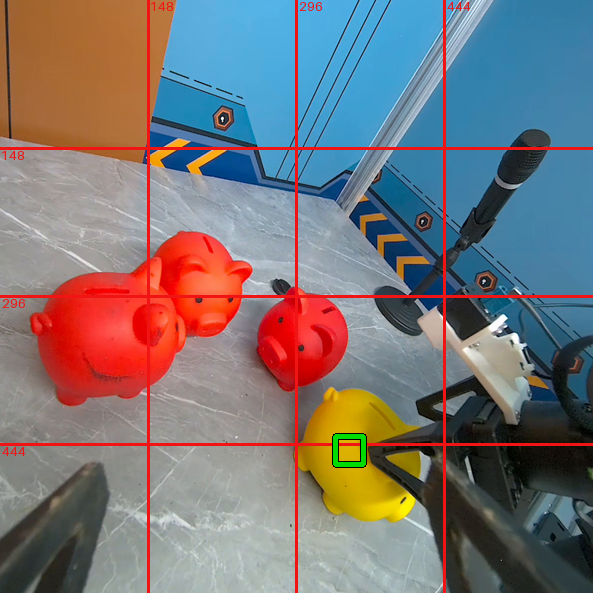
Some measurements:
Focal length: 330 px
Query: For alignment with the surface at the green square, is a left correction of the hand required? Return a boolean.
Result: false
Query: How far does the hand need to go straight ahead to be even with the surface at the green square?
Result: Something like 14.7 cm.
